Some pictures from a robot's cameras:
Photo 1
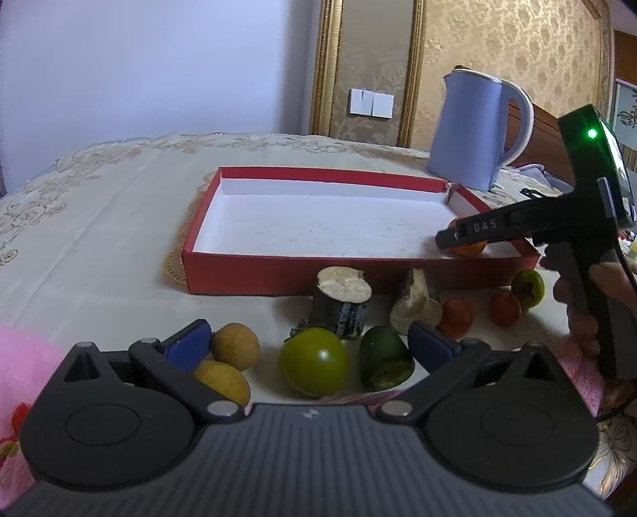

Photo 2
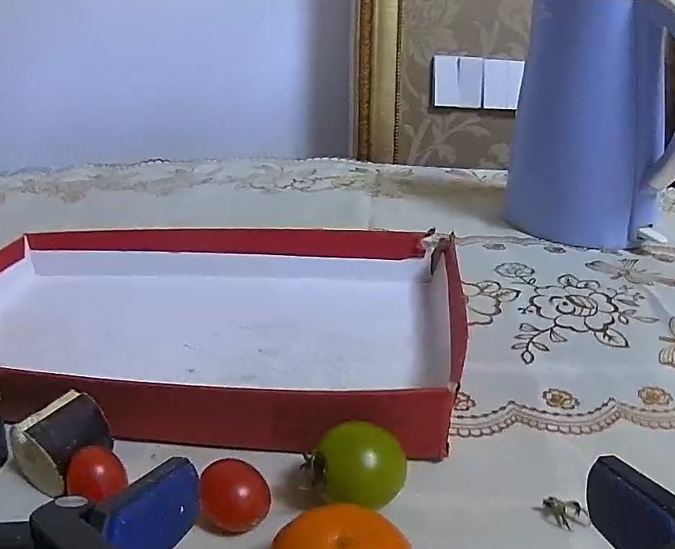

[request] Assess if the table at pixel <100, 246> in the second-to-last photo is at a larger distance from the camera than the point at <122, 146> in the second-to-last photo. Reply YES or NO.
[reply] NO
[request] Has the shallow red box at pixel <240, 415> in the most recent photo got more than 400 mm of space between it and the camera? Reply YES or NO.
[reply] NO
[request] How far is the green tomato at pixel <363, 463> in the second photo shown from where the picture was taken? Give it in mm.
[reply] 202 mm
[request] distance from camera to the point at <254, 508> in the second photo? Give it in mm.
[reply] 199 mm
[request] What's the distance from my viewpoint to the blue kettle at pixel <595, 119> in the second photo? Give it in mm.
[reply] 457 mm
